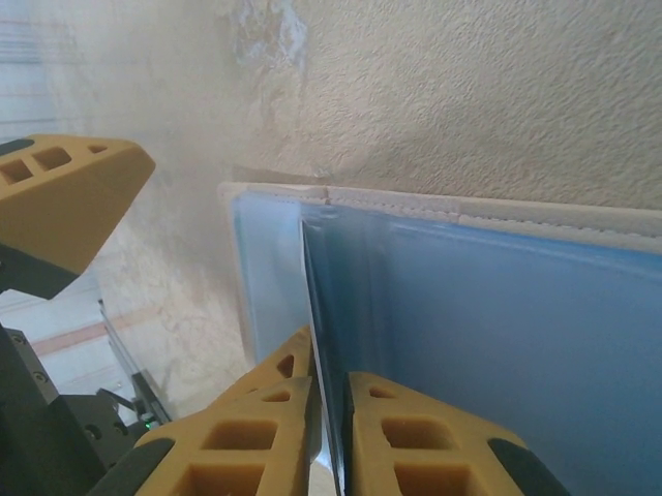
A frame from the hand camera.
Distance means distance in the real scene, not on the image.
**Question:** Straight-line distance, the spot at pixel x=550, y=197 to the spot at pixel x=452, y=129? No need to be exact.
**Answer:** about 0.02 metres

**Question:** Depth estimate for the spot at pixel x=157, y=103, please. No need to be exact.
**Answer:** about 0.21 metres

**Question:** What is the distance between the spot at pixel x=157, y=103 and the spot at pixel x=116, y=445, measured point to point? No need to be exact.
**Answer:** about 0.16 metres

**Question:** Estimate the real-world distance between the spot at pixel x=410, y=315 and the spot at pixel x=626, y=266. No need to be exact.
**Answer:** about 0.05 metres

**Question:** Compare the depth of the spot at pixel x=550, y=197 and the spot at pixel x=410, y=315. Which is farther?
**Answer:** the spot at pixel x=410, y=315

